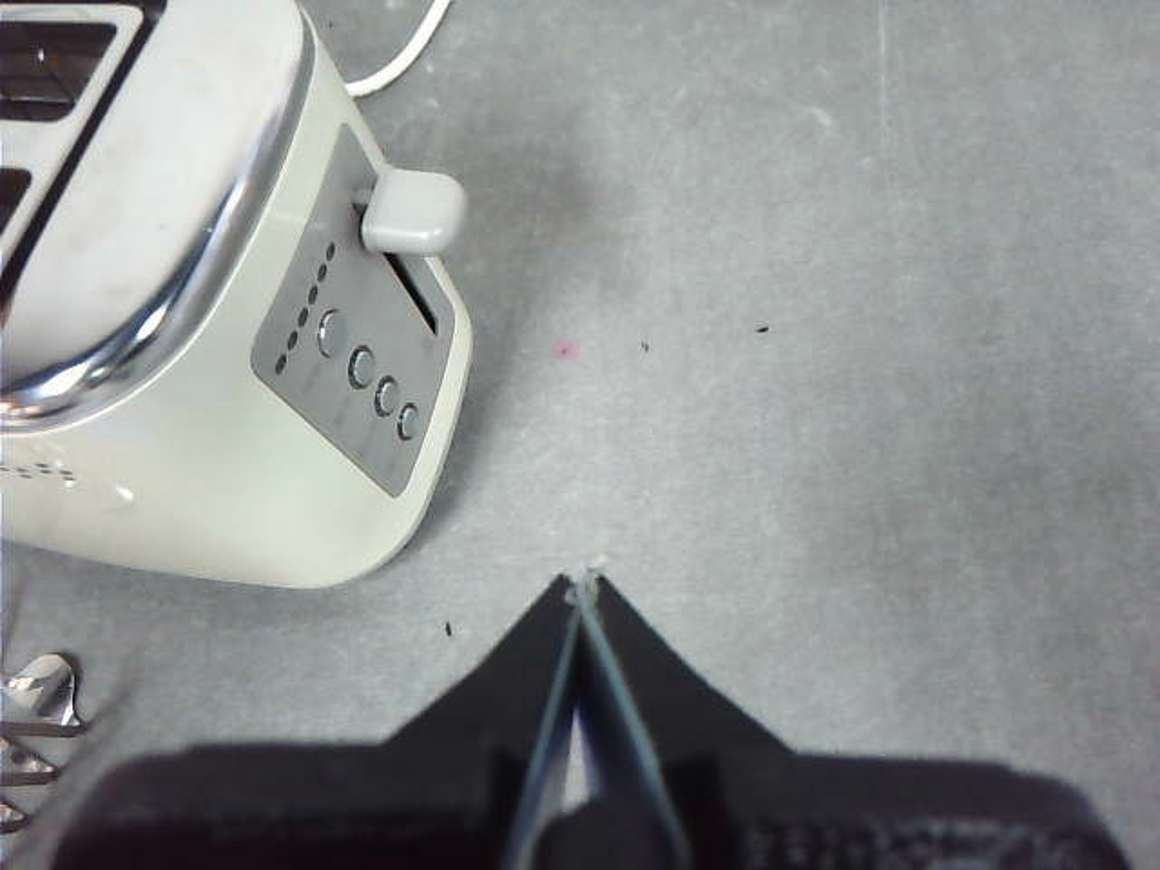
Hey, how wide's the grey lever button? -> 2.9 cm
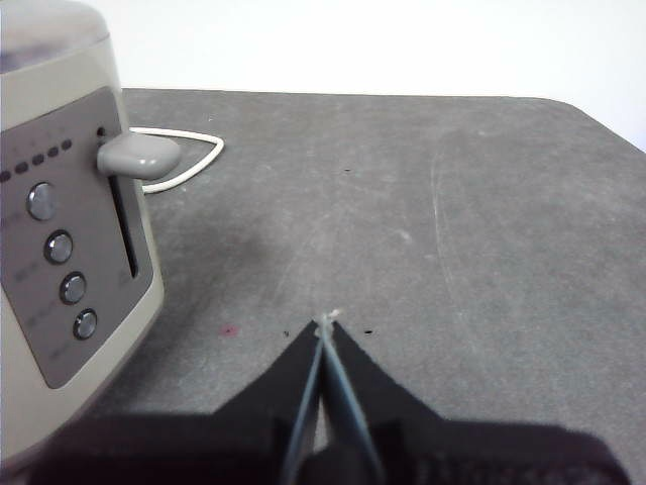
Hey, how wide's the button? -> 1.1 cm
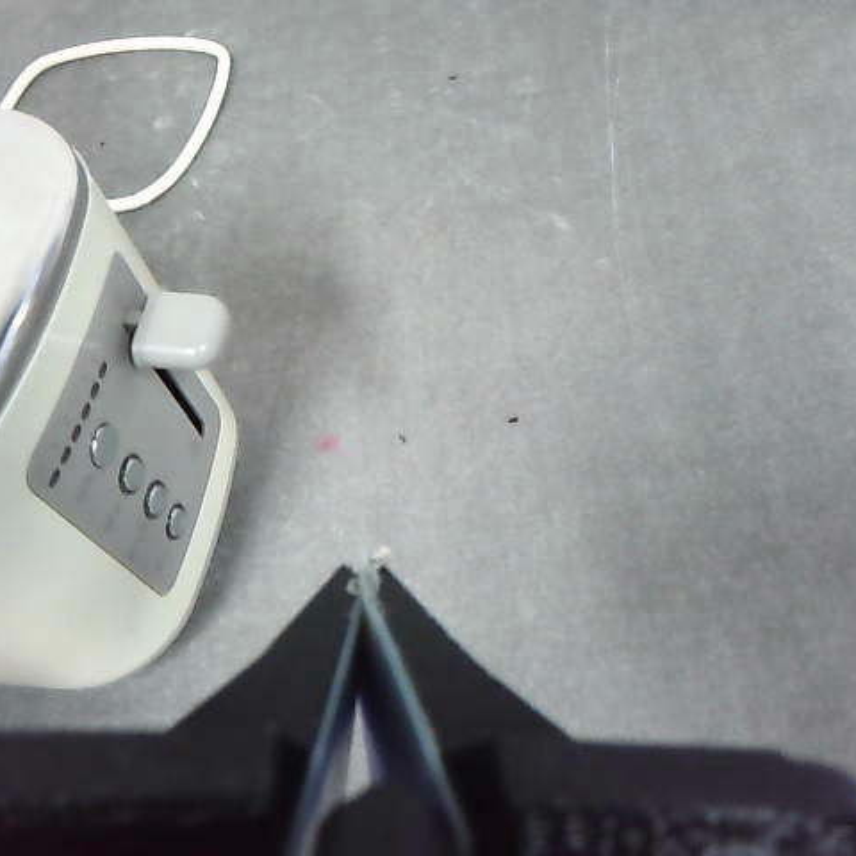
Hey, how wide's the lever? -> 2.9 cm
